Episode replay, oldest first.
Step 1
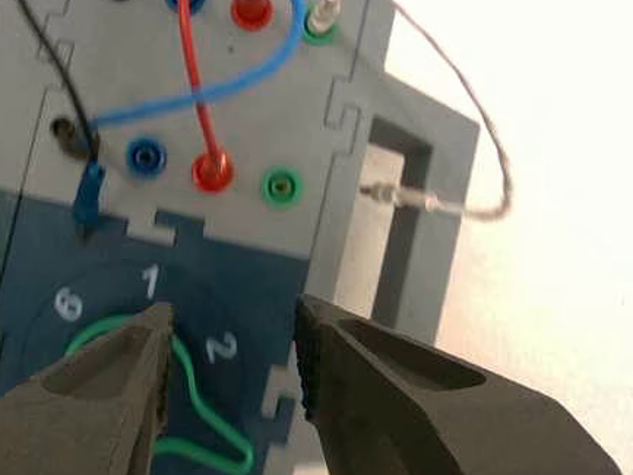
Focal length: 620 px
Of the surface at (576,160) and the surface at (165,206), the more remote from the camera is the surface at (576,160).
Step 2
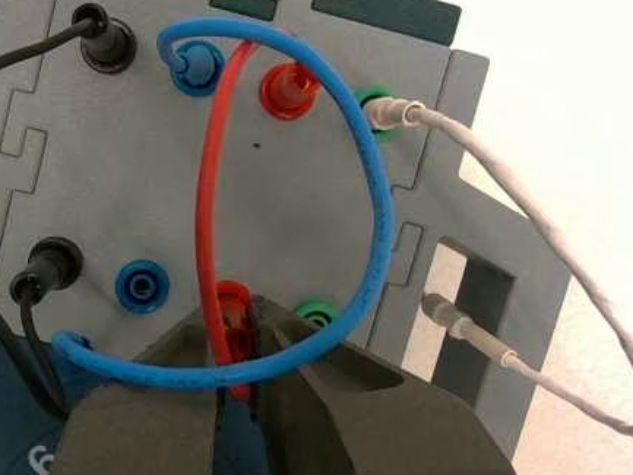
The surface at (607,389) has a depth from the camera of 28.6 centimetres.
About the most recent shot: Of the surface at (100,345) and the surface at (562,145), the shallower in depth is the surface at (100,345).
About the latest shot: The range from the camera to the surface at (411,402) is 8.9 centimetres.
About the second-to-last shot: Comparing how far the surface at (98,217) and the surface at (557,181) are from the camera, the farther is the surface at (557,181).
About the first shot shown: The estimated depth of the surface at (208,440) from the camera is 20.1 centimetres.
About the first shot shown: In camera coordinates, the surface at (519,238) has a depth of 32.0 centimetres.
